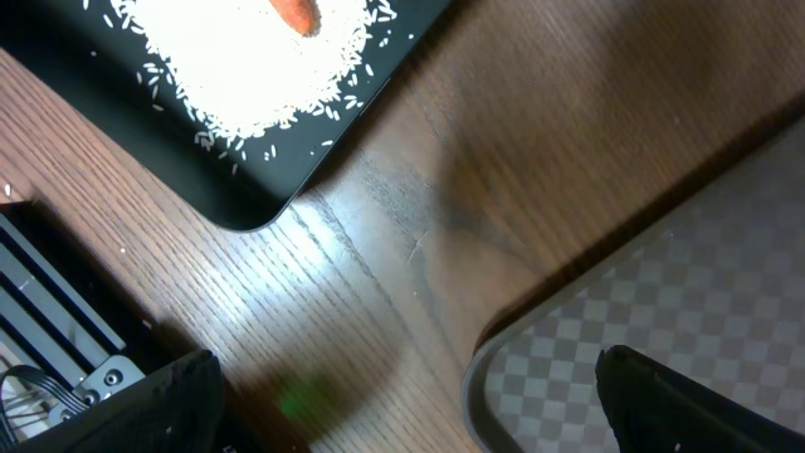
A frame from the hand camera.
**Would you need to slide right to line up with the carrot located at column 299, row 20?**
no

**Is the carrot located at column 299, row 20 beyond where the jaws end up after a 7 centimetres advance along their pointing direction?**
yes

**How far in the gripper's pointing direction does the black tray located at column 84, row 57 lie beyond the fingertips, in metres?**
0.165 metres

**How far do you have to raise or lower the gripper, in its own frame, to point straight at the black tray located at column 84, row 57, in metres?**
up 0.059 metres

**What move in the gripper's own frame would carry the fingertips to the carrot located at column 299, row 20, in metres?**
left 0.051 metres, up 0.075 metres and forward 0.150 metres

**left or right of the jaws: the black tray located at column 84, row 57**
left

